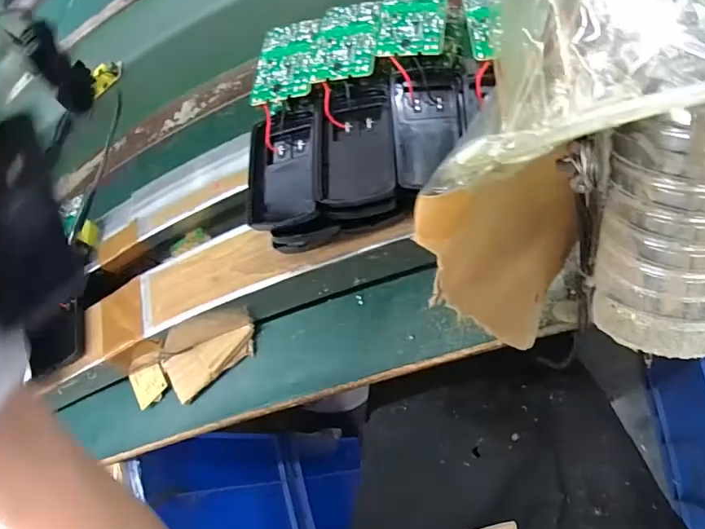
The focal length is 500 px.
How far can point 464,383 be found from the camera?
0.420 m

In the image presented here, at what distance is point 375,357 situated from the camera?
34.0 centimetres

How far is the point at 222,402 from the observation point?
37.0 centimetres

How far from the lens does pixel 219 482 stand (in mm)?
550

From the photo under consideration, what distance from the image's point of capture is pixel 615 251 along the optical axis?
17.5cm

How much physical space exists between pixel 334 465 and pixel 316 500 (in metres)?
0.082

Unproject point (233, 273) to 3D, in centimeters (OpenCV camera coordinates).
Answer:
(-8.1, 0.3, 33.3)

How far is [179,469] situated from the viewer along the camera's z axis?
47.7cm

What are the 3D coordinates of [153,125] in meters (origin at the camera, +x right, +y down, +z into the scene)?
(-0.224, -0.158, 0.504)

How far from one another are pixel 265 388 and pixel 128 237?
0.170 m

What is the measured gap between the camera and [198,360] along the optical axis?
1.232 ft

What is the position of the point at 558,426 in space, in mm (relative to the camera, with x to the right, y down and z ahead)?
(193, 152, 423)

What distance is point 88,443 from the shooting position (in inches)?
15.52

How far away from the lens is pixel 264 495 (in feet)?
2.068

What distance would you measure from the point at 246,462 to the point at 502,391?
0.372m
